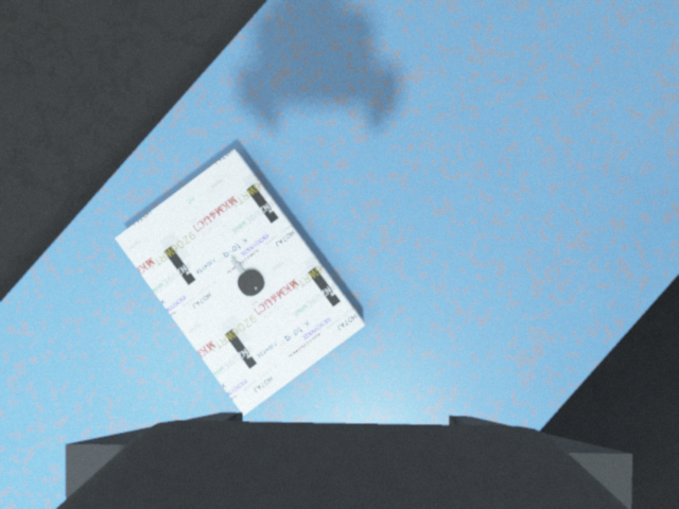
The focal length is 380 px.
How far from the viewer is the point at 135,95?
3.834ft

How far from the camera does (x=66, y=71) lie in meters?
1.18

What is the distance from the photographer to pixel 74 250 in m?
0.43

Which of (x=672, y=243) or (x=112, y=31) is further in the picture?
(x=112, y=31)

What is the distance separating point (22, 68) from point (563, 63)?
1.49 meters

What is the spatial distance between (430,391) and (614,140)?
34.1 centimetres

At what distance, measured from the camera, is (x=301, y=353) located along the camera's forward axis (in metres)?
0.39

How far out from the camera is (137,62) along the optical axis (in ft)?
3.84

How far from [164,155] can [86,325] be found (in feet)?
0.69

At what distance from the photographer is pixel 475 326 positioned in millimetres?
415

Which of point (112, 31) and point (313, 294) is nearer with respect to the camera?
point (313, 294)

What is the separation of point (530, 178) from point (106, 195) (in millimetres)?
471

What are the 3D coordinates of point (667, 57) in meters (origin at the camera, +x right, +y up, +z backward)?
(0.359, 0.215, -0.415)

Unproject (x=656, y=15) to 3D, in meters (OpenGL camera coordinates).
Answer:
(0.347, 0.262, -0.416)

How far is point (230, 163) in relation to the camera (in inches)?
15.66

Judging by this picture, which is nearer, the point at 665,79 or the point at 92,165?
the point at 665,79

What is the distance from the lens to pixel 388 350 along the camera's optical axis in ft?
1.36
